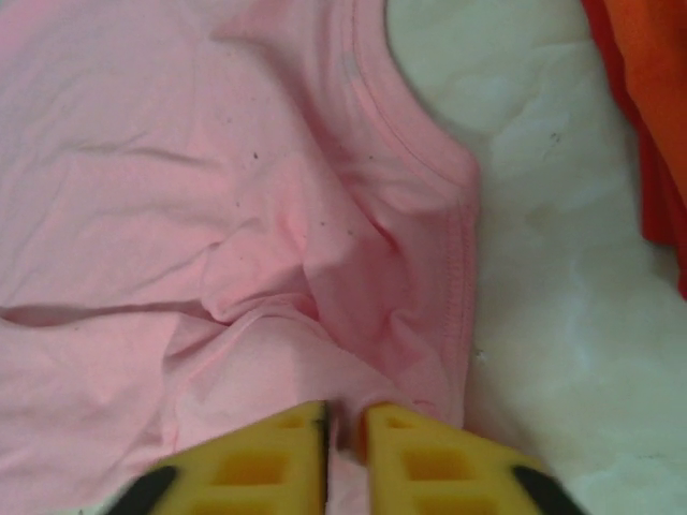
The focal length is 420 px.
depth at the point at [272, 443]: 7 centimetres
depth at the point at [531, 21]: 17 centimetres
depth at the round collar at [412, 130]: 18 centimetres
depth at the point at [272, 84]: 20 centimetres
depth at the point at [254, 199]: 21 centimetres
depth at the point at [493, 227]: 17 centimetres
